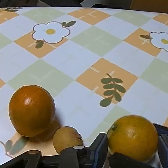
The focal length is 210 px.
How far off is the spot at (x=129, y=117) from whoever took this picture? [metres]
Estimated at 0.160 m.
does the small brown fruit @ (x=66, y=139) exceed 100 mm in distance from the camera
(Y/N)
Y.
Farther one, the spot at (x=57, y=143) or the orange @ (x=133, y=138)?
The spot at (x=57, y=143) is more distant.
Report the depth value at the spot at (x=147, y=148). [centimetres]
14.3 cm from the camera.
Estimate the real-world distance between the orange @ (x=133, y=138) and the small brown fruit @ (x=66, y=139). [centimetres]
They're about 5.5 cm apart.
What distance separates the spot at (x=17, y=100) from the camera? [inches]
6.6 in from the camera.
